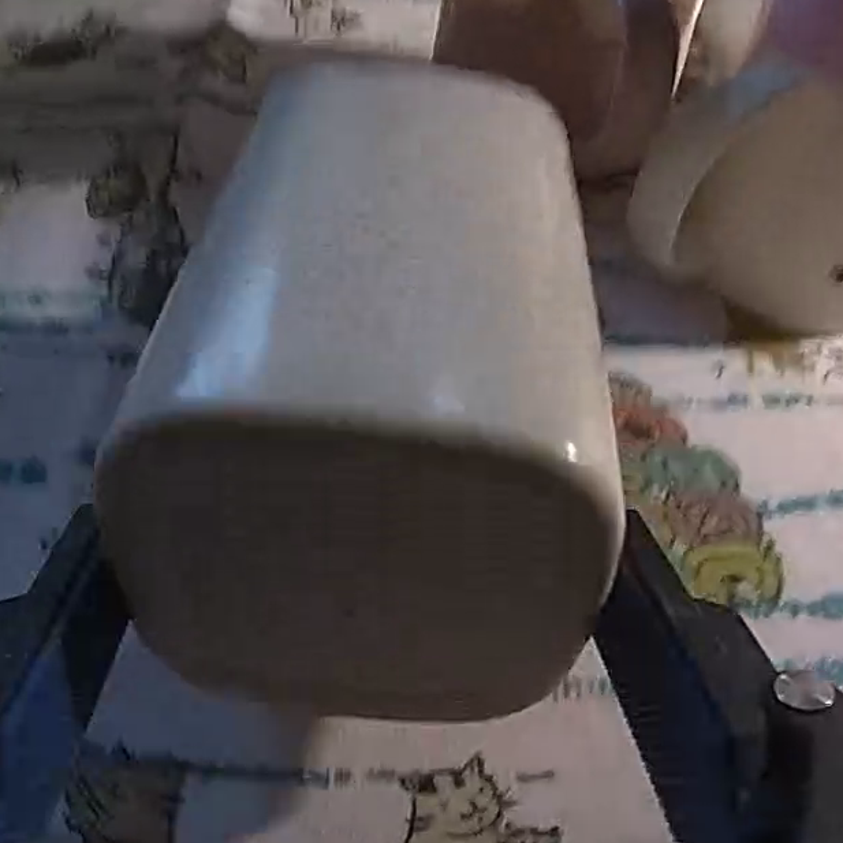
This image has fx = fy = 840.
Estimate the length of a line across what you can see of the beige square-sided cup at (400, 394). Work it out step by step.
Actual size ≈ 5.0 cm
Edges: (149, 341), (613, 439)
Apparent size = √((613 - 149)² + (439 - 341)²) = 474 px
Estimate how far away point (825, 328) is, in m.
0.214
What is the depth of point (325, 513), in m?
0.081
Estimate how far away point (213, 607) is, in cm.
9.0
